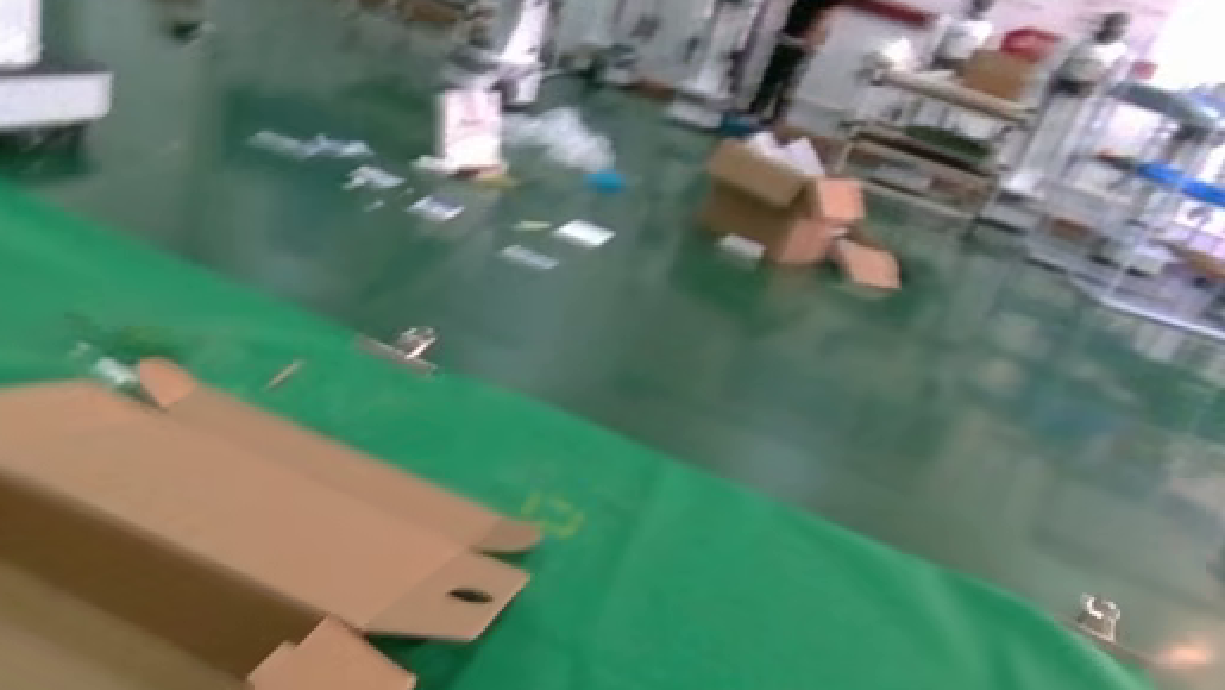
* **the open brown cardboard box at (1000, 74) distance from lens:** 5.443 m.
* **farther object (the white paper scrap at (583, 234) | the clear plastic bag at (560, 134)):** The clear plastic bag.
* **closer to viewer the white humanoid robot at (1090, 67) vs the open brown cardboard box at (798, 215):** The open brown cardboard box.
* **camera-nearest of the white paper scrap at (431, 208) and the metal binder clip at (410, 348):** The metal binder clip.
